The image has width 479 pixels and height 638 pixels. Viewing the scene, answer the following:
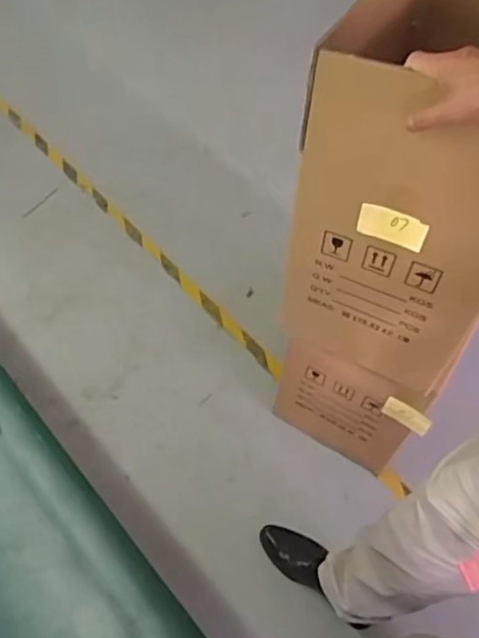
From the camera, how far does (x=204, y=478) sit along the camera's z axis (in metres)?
1.390

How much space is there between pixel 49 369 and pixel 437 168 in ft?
3.583

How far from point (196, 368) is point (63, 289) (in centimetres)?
46.3

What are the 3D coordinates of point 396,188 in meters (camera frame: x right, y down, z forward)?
(0.193, -0.166, 0.798)

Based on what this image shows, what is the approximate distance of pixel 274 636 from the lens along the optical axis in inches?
47.68

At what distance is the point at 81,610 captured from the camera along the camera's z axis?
1.890ft

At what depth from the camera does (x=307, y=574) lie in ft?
4.131

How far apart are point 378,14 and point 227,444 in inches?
38.31

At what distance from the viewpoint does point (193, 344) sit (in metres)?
1.604

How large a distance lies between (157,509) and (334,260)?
0.739 meters

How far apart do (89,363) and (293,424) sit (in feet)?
1.812

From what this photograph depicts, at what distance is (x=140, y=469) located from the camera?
1.382m

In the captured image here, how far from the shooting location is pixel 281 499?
1.370m

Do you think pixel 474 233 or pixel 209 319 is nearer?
pixel 474 233

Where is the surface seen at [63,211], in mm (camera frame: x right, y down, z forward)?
(-571, -338, 1810)

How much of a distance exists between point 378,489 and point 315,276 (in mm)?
635

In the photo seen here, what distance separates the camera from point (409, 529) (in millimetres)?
848

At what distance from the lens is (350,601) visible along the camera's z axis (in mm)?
1117

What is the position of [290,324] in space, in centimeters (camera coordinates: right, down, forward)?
(8.9, 1.4, 118.4)
